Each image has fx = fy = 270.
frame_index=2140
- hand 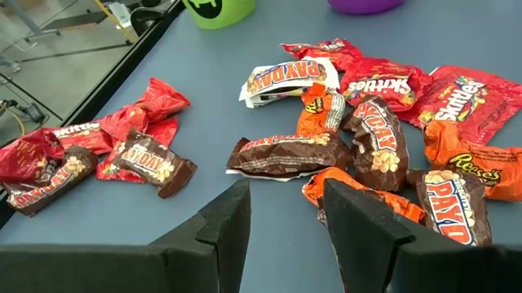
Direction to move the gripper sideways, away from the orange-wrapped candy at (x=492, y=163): left.
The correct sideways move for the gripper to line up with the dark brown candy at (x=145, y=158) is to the left.
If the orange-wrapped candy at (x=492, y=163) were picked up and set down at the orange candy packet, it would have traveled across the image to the left.
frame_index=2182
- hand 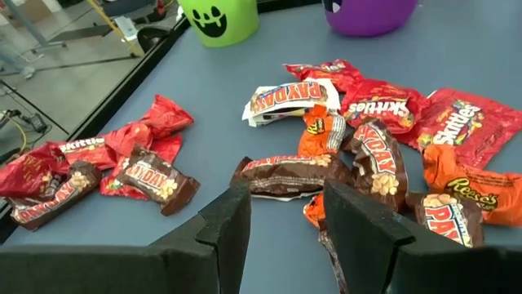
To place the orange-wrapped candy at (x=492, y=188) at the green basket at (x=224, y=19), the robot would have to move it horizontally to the left in the image.
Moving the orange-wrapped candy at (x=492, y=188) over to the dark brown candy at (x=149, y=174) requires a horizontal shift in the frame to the left.
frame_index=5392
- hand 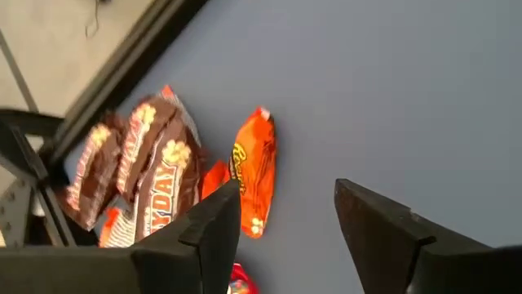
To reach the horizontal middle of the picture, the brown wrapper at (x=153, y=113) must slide right.
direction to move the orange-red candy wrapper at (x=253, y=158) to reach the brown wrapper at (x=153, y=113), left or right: left
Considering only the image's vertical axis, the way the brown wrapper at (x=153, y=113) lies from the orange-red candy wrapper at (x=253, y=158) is up.
